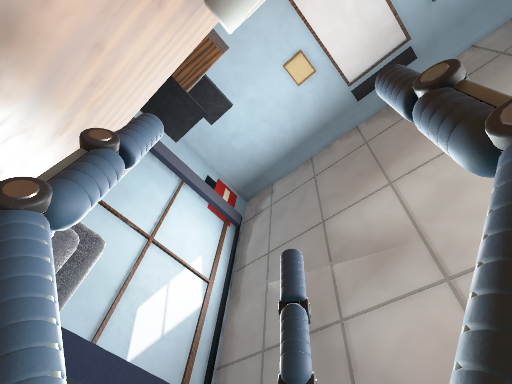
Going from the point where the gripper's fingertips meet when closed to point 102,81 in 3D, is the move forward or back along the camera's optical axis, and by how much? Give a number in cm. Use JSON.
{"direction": "forward", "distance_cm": 2.8}

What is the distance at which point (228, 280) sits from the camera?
3505 millimetres

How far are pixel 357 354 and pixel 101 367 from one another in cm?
175.0

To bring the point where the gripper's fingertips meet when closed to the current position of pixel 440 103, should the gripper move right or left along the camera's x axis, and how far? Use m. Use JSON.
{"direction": "right", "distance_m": 0.044}

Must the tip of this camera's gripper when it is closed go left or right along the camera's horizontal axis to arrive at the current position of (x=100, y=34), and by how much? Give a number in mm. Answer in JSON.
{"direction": "left", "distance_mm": 82}

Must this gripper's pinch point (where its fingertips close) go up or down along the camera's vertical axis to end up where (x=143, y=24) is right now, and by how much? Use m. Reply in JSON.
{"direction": "up", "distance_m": 0.084}

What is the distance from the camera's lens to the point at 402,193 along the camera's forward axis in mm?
2680

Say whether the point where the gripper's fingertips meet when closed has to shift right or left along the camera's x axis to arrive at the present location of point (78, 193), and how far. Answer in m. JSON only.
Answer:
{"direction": "left", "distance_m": 0.069}

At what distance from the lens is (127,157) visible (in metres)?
0.126

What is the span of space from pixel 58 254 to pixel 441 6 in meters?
4.459

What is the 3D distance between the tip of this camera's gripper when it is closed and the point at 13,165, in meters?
0.164

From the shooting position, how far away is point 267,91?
4042 mm

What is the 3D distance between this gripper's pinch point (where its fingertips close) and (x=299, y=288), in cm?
7.4

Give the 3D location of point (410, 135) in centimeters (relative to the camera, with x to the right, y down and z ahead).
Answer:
(171.1, -62.6, 318.5)

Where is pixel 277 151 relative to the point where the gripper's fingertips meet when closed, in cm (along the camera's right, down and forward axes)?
(32.9, -62.4, 437.1)

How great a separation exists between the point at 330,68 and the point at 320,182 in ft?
4.978

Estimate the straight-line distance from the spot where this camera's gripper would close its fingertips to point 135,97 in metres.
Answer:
0.285

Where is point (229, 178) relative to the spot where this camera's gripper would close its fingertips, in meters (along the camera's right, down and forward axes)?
(-0.460, -0.214, 4.715)

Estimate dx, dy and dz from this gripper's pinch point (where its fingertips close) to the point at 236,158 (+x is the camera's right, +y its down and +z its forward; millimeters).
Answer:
(-327, -528, 4495)

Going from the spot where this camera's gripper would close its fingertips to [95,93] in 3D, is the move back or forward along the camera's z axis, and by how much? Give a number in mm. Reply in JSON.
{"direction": "forward", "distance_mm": 37}
